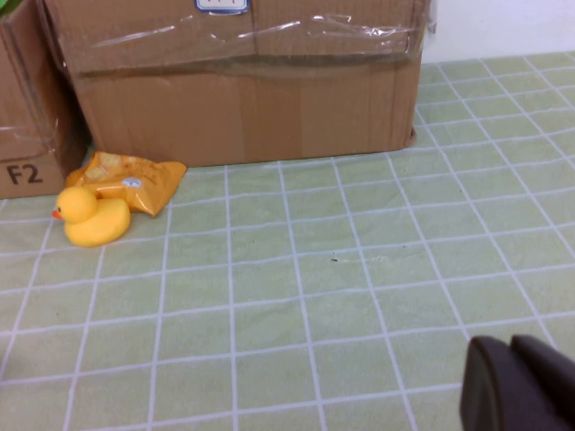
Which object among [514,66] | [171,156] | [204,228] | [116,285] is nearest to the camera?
[116,285]

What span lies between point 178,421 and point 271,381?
0.06 m

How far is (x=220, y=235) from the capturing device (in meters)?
0.44

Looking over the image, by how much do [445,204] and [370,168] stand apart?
0.08m

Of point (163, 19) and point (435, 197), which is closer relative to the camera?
point (163, 19)

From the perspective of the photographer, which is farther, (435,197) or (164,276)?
(435,197)

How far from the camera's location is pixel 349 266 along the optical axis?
1.340ft

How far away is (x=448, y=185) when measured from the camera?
0.47m

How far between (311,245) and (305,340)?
89mm

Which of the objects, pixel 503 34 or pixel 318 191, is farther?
pixel 503 34

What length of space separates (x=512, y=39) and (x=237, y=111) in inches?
14.15

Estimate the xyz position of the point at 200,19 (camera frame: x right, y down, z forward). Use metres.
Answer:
(-0.065, -0.146, 0.420)

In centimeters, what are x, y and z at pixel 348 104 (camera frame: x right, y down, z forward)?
(5.3, -9.5, 48.2)

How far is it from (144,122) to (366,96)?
191mm

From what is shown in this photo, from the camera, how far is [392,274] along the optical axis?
15.74 inches

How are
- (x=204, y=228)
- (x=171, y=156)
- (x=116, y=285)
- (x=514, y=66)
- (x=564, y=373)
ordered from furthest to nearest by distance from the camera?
1. (x=514, y=66)
2. (x=171, y=156)
3. (x=204, y=228)
4. (x=116, y=285)
5. (x=564, y=373)

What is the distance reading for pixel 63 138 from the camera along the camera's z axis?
1.593ft

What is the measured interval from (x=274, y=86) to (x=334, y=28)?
2.69 inches

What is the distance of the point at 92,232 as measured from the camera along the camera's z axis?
43.3 centimetres

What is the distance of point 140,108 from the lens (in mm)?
473

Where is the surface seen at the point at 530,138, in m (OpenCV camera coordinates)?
(0.225, -0.071, 0.522)

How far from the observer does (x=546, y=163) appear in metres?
0.49

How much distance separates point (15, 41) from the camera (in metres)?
0.40
